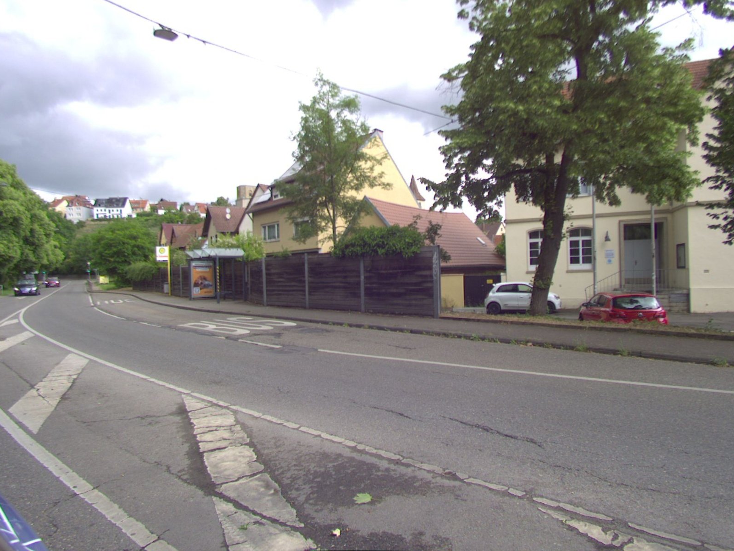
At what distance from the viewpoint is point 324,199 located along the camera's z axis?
18042 millimetres

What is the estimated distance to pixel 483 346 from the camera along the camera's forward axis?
9299mm

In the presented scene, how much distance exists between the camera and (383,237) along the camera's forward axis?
14313 mm

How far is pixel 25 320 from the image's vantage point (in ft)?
59.1

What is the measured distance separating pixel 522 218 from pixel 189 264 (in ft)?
68.2

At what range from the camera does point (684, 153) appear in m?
12.5

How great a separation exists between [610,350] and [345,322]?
279 inches

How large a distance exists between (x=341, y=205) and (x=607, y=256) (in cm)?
1429

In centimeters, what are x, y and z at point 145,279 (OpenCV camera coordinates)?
(-1962, 39, 4012)

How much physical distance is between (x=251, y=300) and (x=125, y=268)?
106 ft

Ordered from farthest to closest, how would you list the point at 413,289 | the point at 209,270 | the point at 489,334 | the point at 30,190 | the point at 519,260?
1. the point at 30,190
2. the point at 209,270
3. the point at 519,260
4. the point at 413,289
5. the point at 489,334

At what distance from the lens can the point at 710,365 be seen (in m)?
7.07

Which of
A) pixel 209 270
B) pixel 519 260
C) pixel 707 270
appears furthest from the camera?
pixel 209 270

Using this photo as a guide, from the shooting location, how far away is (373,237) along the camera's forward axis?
48.4ft

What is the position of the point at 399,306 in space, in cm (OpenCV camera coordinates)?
(101, 94, 1428)

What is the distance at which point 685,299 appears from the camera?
20.2m

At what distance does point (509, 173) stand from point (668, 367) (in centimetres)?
905

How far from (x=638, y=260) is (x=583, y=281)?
2.93m

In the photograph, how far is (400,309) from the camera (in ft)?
46.8

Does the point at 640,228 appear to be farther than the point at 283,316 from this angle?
Yes

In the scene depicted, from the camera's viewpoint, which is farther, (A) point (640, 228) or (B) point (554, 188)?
(A) point (640, 228)

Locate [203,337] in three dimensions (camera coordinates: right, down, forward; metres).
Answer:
(-4.39, 1.62, 12.24)

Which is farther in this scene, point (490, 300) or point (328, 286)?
point (490, 300)
